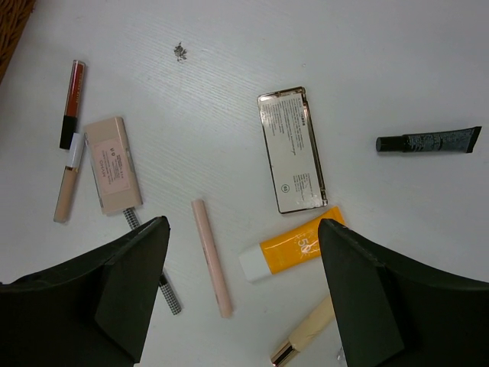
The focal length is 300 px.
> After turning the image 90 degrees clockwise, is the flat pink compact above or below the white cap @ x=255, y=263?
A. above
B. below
A
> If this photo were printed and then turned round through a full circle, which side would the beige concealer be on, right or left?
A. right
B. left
B
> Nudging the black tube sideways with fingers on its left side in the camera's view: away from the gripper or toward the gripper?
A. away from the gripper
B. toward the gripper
A
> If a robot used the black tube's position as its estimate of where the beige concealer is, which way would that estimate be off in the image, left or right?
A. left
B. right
B
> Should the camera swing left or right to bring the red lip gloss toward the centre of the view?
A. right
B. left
B
